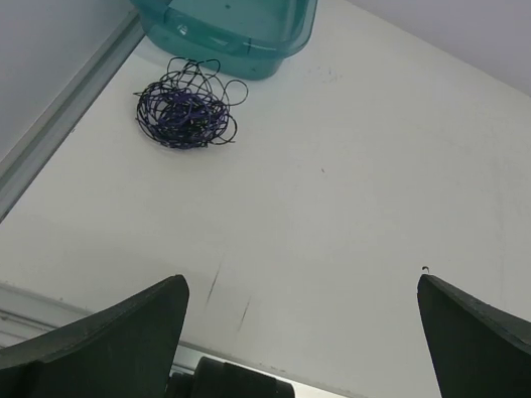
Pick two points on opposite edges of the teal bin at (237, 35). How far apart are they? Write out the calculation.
Actual span ≈ 21.9 cm
Edges: (146, 33), (310, 33)
Apparent span = 310 − 146 = 164 px
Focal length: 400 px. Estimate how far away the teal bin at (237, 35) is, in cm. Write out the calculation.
Distance from the camera = focal length × actual span / apparent span = 400 × 21.9 / 164 = 53.4 cm
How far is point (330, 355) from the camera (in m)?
0.43
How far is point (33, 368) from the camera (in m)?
0.07
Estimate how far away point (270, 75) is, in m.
0.58
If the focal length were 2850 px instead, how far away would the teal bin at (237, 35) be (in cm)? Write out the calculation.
Distance from the camera = focal length × actual span / apparent span = 2850 × 21.9 / 164 = 380.6 cm
